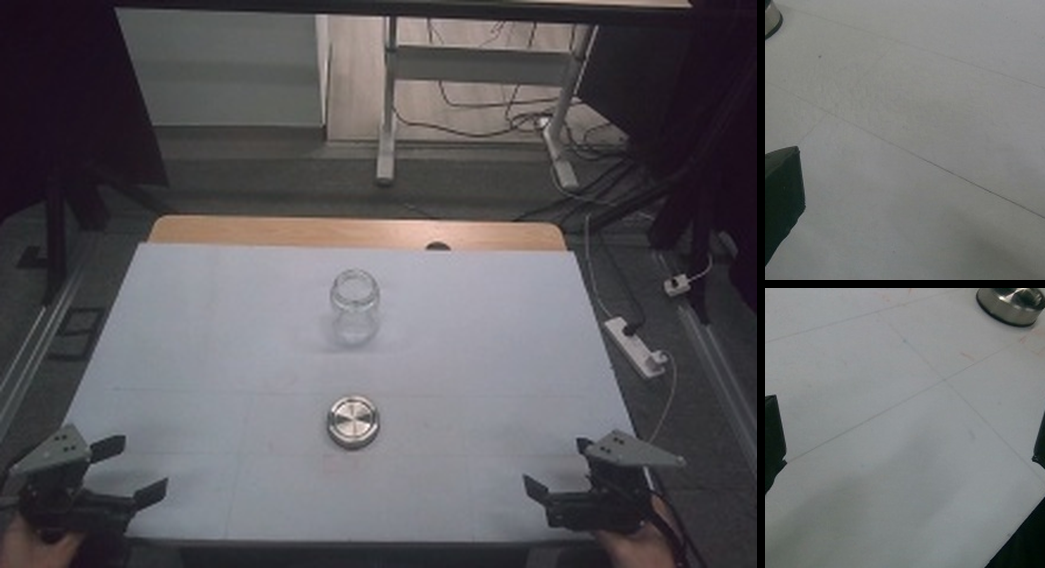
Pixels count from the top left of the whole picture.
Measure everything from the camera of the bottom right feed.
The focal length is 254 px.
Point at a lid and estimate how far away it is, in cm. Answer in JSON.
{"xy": [1011, 303], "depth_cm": 25.5}
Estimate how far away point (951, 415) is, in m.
0.185
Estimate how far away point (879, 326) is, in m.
0.220
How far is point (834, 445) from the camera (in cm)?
15.2
